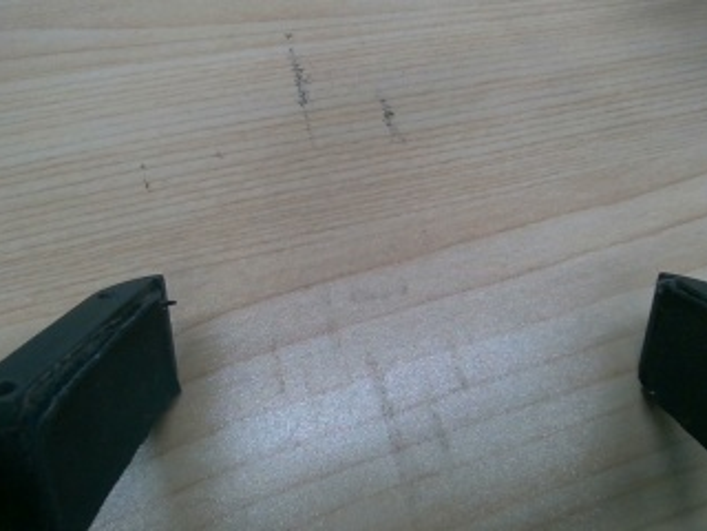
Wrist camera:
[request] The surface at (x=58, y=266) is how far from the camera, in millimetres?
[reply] 109 millimetres.
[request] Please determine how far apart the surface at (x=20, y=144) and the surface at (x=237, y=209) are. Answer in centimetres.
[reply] 6.2 centimetres.
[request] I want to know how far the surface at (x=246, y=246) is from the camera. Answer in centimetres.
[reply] 11.0 centimetres.
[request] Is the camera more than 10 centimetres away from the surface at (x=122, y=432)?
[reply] No.
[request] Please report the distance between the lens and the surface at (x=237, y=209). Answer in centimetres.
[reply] 11.5 centimetres.
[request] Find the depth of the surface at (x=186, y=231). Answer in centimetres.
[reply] 11.2 centimetres.
